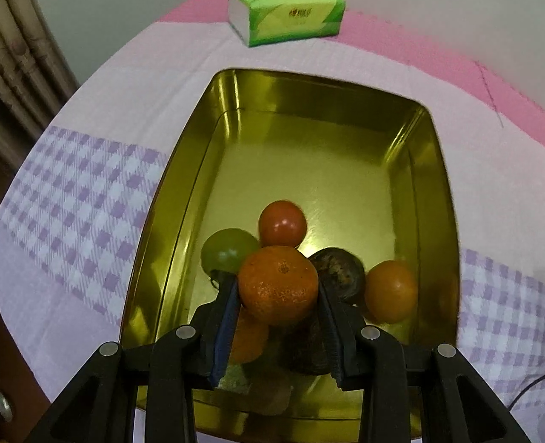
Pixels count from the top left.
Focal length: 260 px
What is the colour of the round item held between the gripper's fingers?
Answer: The held item is reddish-orange.
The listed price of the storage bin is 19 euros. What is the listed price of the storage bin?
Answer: The listed price of the storage bin is 19 euros.
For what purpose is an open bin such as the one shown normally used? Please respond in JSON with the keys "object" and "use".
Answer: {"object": "open bin", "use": "holding and storing items"}
Let me know the depth of the red tomato near column 282, row 223.
Answer: Estimated at 150mm.
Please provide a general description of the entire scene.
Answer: A black two-fingered gripper holds a round fruit-like item above an open bin. Several other rounded items of differing colours rest inside the bin. The bin stands on a partly checked cloth, with a small packet-like object behind it.
What's the straight distance from the dark fruit near column 338, row 272 over to the green tissue pack near column 286, row 12?
Answer: 285mm or so.
How far away from the viewer does the orange mandarin near column 278, row 286 sit?
Answer: I'd say 102mm.
